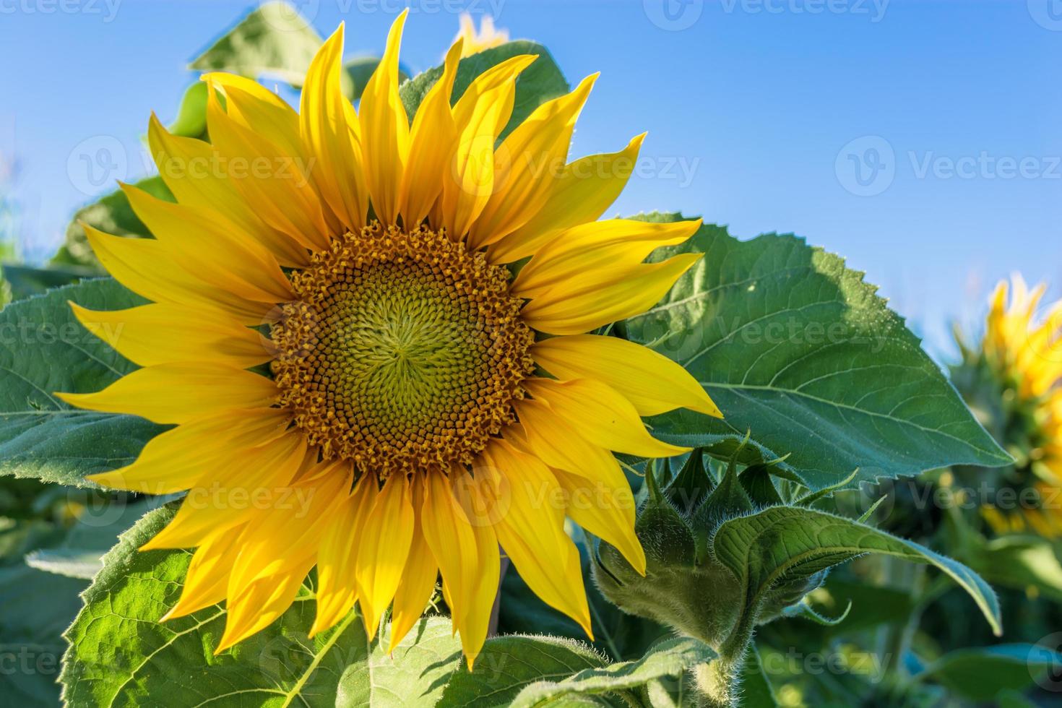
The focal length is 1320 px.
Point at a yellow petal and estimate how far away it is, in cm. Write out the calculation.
Pixel: (180, 391)
Opposite edges: (58, 396), (275, 386)
Span in pixels = sqrt((275 - 58)^2 + (396 - 386)^2) = 217 px
Real span: about 6.9 cm
Depth = focal length * real span / span in pixels = 1320 * 6.9 / 217 = 42.0 cm
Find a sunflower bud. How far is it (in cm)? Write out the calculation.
Pixel: (691, 555)
Opposite edges: (661, 623), (739, 449)
Span in pixels = sqrt((739 - 661)^2 + (623 - 449)^2) = 191 px
Real span: about 6.1 cm
Depth = focal length * real span / span in pixels = 1320 * 6.1 / 191 = 42.2 cm
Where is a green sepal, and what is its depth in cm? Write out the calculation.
Pixel: (691, 484)
Opposite edges: (680, 511), (702, 450)
Span in pixels = sqrt((702 - 680)^2 + (511 - 450)^2) = 65 px
Real span: about 2.0 cm
Depth = focal length * real span / span in pixels = 1320 * 2.0 / 65 = 40.6 cm
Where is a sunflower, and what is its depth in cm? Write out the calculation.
Pixel: (388, 347)
Opposite edges: (340, 29), (467, 655)
Span in pixels = sqrt((467 - 340)^2 + (655 - 29)^2) = 639 px
Real span: about 20.6 cm
Depth = focal length * real span / span in pixels = 1320 * 20.6 / 639 = 42.6 cm
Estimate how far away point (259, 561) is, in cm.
40.8
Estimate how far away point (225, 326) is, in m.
0.43
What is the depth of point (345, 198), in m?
0.44
